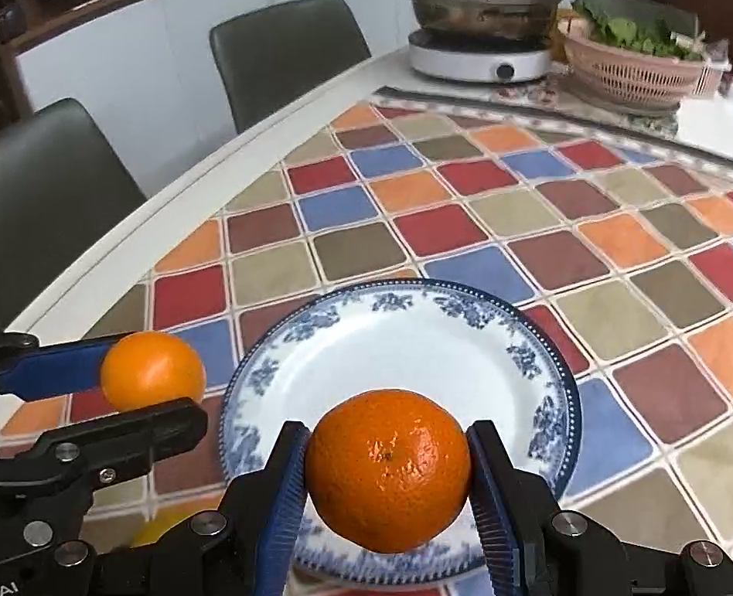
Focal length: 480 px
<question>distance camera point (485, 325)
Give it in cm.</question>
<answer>31.3 cm</answer>
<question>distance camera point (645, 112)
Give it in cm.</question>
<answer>57.0 cm</answer>
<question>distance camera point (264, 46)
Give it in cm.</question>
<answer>81.1 cm</answer>
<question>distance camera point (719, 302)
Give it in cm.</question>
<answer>31.2 cm</answer>
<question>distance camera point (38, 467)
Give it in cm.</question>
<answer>8.5 cm</answer>
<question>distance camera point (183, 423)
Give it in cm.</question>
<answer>12.8 cm</answer>
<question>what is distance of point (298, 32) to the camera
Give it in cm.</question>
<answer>85.2 cm</answer>
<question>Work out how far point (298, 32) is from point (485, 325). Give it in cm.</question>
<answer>80.4 cm</answer>
